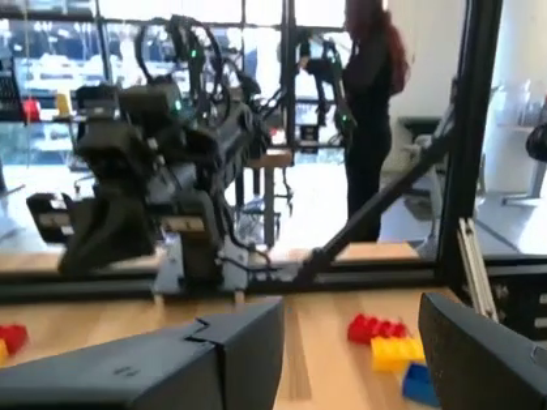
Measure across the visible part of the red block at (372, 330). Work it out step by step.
True size ≈ 6.4 cm
Endpoints: (348, 326), (402, 337)
Apparent size = √((402 - 348)² + (337 - 326)²) = 55 px
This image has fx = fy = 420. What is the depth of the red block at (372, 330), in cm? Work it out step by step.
Depth = focal length · true size / apparent size = 420 · 6.4 / 55 = 48.9 cm
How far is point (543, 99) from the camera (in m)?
3.896
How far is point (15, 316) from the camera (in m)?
0.536
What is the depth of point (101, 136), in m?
0.382
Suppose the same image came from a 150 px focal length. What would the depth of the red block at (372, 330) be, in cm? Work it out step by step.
Depth = focal length · true size / apparent size = 150 · 6.4 / 55 = 17.5 cm
